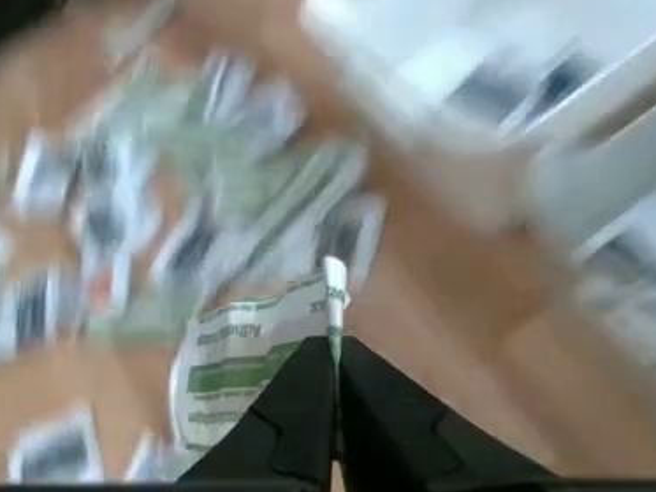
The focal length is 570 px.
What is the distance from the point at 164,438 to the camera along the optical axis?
26.5 centimetres

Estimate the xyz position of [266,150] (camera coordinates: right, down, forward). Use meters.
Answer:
(-0.037, -0.056, 0.332)

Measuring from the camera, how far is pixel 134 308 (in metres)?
0.305

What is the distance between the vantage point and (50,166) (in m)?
0.380

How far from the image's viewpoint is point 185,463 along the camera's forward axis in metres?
0.256

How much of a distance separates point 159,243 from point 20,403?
11.5 centimetres

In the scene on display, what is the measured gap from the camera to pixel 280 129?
34.0cm

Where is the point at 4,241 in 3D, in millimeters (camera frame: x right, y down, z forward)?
(-212, -3, 356)

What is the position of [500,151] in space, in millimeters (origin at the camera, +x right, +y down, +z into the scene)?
(61, -33, 209)

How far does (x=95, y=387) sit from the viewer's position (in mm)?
288

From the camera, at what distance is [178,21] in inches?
16.62

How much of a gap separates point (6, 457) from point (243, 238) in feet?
0.556

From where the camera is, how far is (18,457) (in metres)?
0.278

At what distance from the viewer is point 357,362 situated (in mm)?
92

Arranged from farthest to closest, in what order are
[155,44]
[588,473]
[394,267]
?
[155,44]
[394,267]
[588,473]

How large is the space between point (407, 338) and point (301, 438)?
0.664 feet

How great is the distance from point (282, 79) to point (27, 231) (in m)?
0.192

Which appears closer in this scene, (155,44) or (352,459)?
(352,459)

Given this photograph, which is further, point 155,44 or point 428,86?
point 155,44

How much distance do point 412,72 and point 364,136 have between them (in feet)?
0.152

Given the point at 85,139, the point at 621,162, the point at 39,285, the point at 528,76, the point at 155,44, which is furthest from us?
the point at 155,44

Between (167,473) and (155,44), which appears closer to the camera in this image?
(167,473)

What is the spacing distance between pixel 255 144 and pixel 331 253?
0.295 feet
